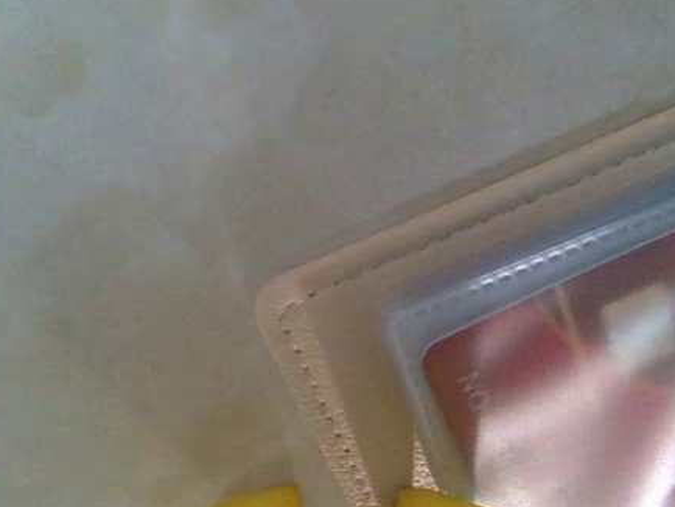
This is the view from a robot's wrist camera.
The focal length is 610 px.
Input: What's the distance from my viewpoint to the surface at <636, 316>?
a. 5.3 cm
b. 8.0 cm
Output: b.
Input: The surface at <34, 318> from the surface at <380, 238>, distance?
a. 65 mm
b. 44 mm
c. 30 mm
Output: b.
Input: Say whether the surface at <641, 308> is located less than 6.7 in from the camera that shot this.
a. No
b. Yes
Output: b.
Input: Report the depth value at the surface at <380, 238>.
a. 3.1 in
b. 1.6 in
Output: a.
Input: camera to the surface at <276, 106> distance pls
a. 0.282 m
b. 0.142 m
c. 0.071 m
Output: c.
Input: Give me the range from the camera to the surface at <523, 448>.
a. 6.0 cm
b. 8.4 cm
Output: b.
